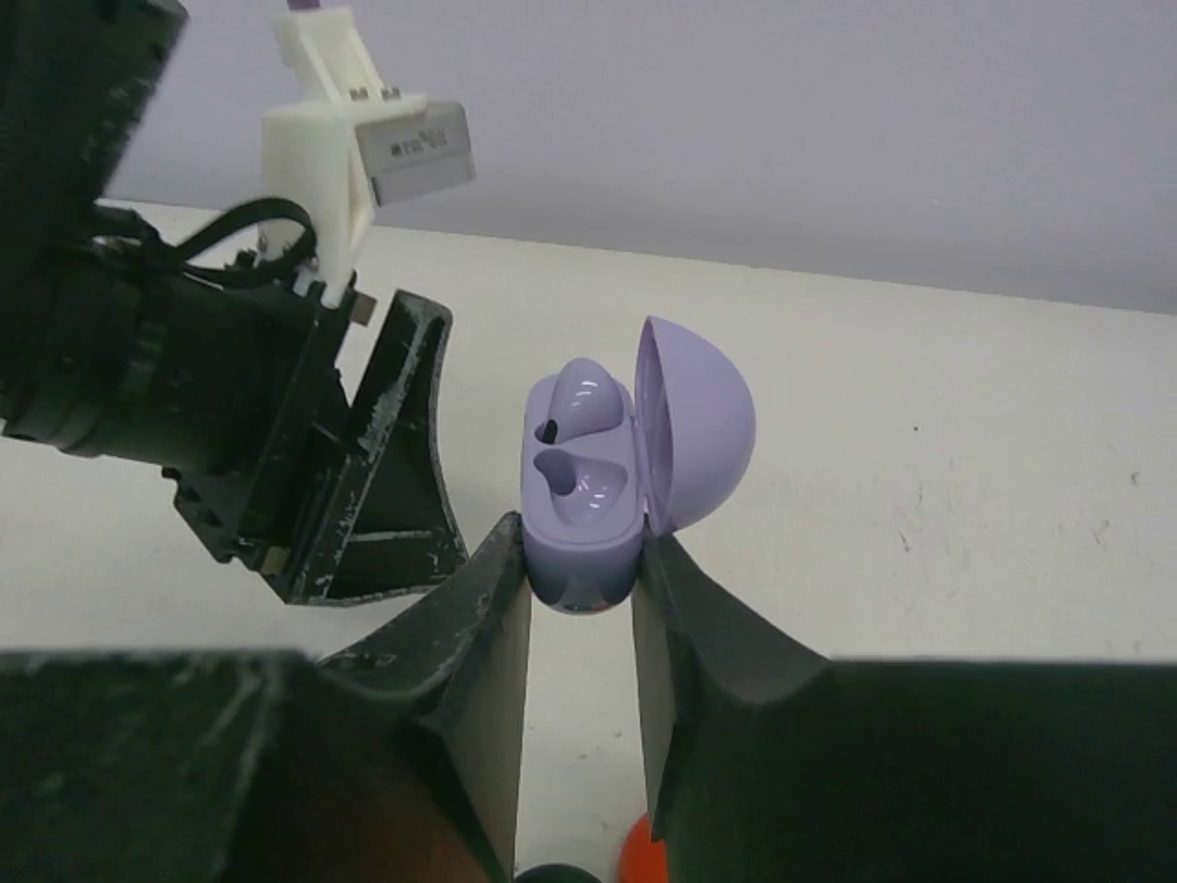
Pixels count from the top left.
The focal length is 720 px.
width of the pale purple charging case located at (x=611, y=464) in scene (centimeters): 5
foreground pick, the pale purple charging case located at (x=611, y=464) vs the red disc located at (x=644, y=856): pale purple charging case
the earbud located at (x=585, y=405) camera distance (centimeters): 13
